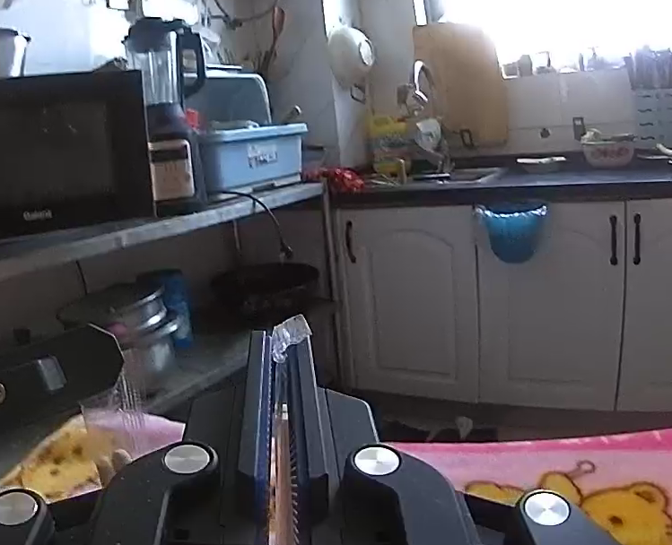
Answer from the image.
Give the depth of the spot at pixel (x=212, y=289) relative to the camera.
1.554 meters from the camera.
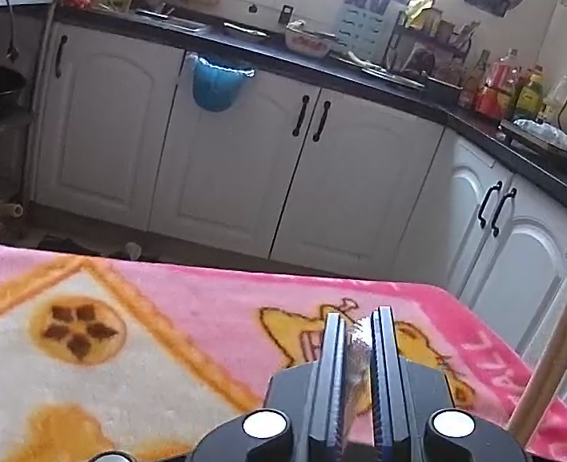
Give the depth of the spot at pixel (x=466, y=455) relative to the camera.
0.069 meters from the camera.
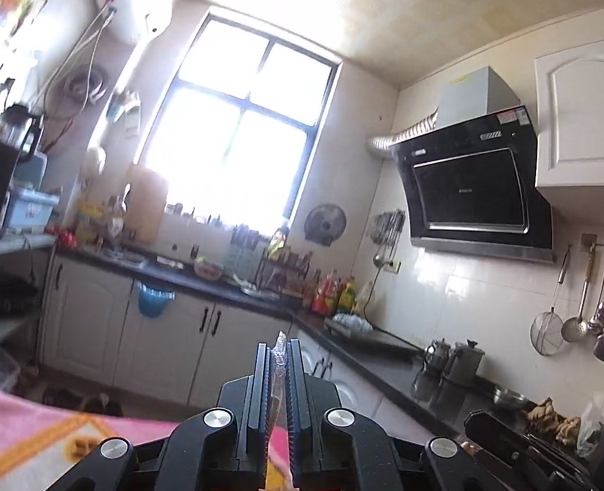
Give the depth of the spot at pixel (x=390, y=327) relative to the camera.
1.796 meters from the camera.
